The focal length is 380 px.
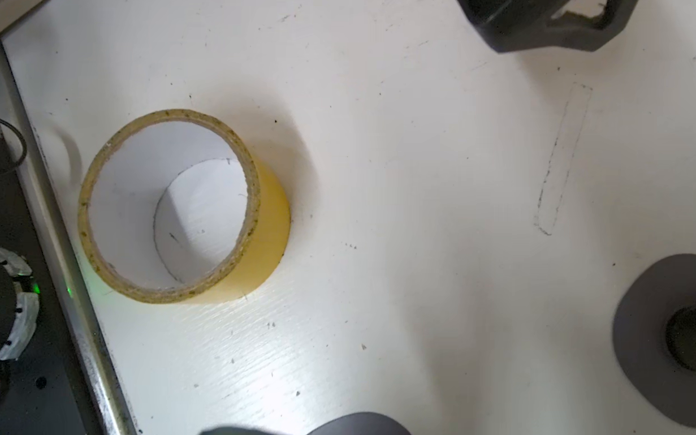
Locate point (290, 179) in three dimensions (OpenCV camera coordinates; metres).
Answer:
(-0.033, -0.021, 0.235)

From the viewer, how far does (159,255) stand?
0.237 meters

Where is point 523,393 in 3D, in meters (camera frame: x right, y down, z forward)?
(0.094, 0.089, 0.191)

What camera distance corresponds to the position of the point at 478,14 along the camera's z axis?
0.112m

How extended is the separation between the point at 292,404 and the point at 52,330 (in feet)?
0.459

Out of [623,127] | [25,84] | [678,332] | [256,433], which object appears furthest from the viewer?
[25,84]

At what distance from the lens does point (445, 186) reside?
21.9 cm

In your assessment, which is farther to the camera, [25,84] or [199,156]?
[25,84]

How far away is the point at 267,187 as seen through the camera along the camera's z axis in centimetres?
20.0

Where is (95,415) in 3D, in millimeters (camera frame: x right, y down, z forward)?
(-141, 105, 219)

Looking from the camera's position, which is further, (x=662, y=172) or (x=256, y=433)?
(x=662, y=172)

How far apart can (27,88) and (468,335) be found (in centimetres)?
31.4

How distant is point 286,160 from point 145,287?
0.100 metres

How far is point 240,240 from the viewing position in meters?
0.181

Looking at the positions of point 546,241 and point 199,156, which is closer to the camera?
point 546,241

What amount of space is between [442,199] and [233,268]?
0.119 meters

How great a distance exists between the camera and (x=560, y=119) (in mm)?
216

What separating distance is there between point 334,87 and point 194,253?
0.126 metres

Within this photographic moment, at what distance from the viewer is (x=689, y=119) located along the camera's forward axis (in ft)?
0.676

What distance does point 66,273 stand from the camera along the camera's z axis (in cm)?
24.0

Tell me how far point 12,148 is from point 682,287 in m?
0.405

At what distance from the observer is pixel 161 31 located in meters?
0.268

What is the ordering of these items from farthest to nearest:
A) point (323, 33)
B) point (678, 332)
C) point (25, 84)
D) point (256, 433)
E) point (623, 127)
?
point (25, 84) > point (323, 33) > point (623, 127) > point (678, 332) > point (256, 433)
